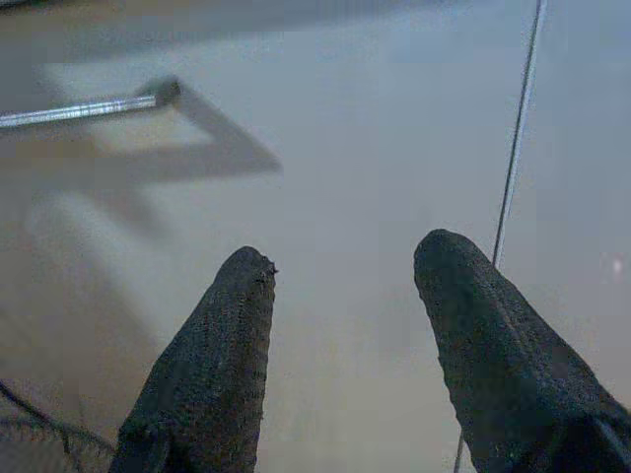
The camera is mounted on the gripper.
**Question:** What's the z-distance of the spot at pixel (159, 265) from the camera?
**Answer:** 0.329m from the camera.

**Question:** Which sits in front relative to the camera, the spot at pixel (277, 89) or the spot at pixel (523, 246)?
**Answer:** Should be the spot at pixel (277, 89).

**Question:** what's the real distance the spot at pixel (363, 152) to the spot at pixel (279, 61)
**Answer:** Around 0.072m.

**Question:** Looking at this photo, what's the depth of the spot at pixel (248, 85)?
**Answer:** That's 0.219m.

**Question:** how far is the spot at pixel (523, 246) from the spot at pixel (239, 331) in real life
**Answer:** Somewhere around 0.267m.

